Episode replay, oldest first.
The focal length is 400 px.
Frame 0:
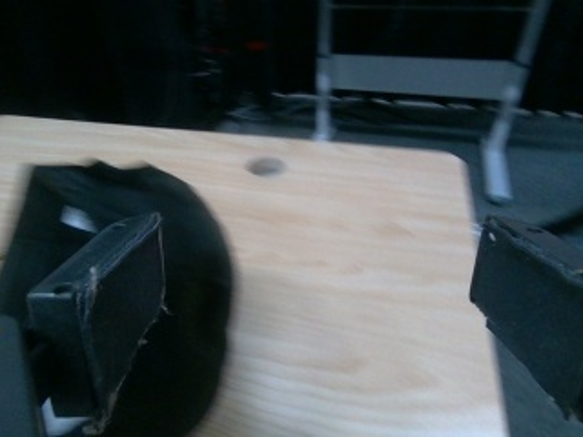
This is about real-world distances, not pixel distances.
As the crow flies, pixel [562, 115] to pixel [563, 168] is 0.49 m.
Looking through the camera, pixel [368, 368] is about 0.29 m away.
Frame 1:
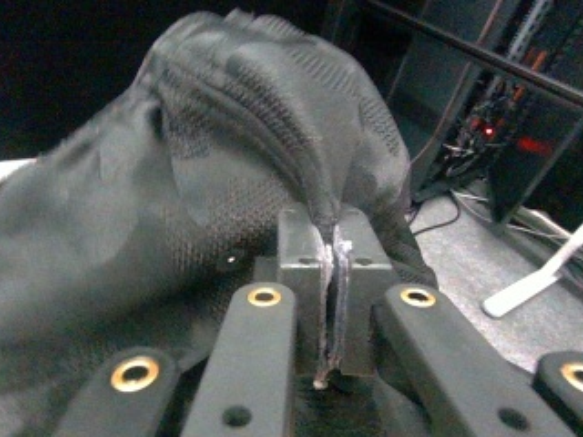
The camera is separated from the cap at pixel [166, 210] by 0.11 m.
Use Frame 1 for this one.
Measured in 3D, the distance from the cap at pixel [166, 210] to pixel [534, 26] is 2.19 m.
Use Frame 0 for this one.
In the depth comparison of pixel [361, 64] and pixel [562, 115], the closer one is pixel [361, 64].
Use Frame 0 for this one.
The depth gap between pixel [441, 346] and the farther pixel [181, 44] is 1.28 m.
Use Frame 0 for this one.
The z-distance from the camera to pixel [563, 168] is 1.70 m.
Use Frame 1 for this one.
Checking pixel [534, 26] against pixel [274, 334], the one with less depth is pixel [274, 334].
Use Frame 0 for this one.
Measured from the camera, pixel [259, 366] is 0.30 m away.
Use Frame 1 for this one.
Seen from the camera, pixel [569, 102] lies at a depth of 0.92 m.
